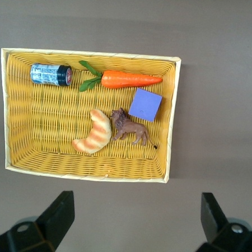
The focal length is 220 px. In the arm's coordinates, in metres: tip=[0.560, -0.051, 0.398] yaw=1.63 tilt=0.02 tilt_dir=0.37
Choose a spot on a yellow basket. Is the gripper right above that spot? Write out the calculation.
Yellow basket: pixel (171, 118)
Going straight down, the gripper lands at: (147, 122)
Gap right in the picture ≈ 0.053 m
Gap up in the picture ≈ 0.017 m
Picture right, in the arm's axes = (cos(yaw), sin(yaw)) = (cos(1.63), sin(1.63)) = (-0.059, 0.998)
Picture up, in the arm's axes = (-sin(yaw), cos(yaw)) = (-0.998, -0.059)
Move = gap right · picture right + gap up · picture up = 0.053 · (-0.059, 0.998) + 0.017 · (-0.998, -0.059) = (-0.020, 0.052) m
New position = tip + move = (0.560, -0.051) + (-0.020, 0.052) = (0.540, 0.001) m
Length of the move = √((-0.020)² + 0.052²) = 0.056 m
Lined up (within 0.02 m)? 0.056 ≥ 0.02, so no
